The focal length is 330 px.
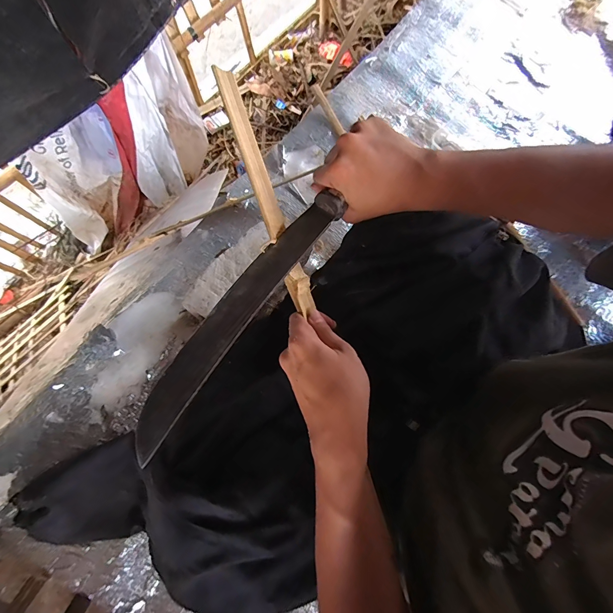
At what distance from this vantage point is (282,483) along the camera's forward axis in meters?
0.389

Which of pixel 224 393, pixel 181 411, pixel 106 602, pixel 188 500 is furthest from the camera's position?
pixel 106 602

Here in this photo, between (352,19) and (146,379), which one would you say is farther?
(352,19)

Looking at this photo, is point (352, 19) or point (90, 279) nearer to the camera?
point (90, 279)

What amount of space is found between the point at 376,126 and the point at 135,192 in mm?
1078

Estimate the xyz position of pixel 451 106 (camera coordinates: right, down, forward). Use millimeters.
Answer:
(333, -458, 752)

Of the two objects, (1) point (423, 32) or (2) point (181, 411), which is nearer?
(2) point (181, 411)

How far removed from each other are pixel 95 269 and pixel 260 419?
1114mm

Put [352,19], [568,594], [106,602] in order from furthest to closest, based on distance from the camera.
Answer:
[352,19]
[106,602]
[568,594]

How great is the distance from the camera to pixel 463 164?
30.7 cm

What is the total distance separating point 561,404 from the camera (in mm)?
279

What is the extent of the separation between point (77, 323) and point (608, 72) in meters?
1.397

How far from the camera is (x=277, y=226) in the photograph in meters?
0.341

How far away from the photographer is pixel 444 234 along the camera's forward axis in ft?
1.511

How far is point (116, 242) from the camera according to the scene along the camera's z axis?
4.003 ft

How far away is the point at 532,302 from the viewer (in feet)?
1.435

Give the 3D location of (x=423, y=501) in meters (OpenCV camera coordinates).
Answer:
(0.121, 0.202, 0.339)

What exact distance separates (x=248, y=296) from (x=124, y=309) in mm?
486

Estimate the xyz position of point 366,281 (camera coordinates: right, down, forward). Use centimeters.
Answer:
(9.1, -3.8, 50.1)

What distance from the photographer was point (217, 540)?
1.185 feet

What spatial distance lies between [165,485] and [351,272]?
1.229ft

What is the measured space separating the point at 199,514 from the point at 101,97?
959mm

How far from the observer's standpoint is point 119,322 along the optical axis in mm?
657
